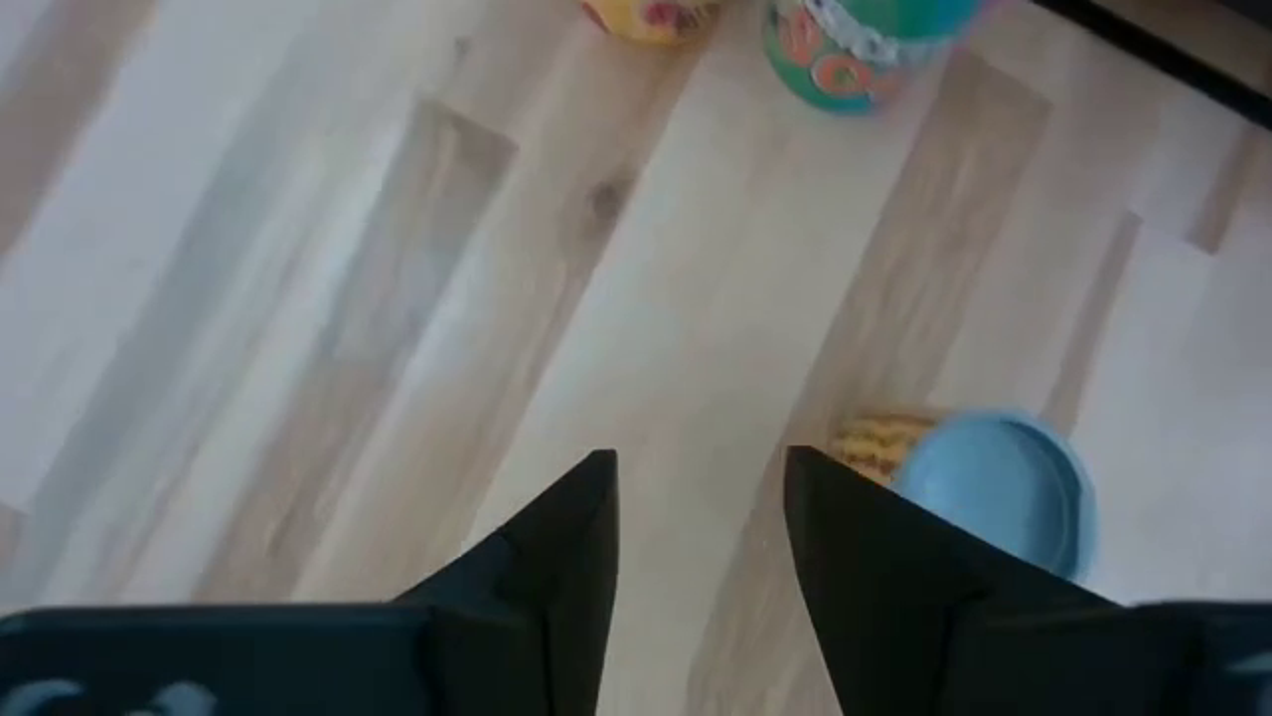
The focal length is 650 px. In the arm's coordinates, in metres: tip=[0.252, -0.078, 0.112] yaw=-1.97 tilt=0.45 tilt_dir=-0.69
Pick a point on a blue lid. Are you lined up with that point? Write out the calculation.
Blue lid: at (994, 500)
Going straight down, the gripper lands at: (625, 444)
Error right in the image ≈ 0.108 m
Error up in the image ≈ -0.015 m
Image right, in the arm's axes = (cos(yaw), sin(yaw)) = (cos(-1.97), sin(-1.97)) = (-0.389, -0.921)
Image up, in the arm's axes = (-sin(yaw), cos(yaw)) = (0.921, -0.389)
Move = error right · image right + error up · image up = 0.108 · (-0.389, -0.921) + (-0.015) · (0.921, -0.389) = (-0.056, -0.094) m
Goal = tip + move = (0.252, -0.078) + (-0.056, -0.094) = (0.196, -0.172) m
Distance to move = √((-0.056)² + (-0.094)²) = 0.109 m
Lined up (within 0.02 m)? 0.109 ≥ 0.02, so no
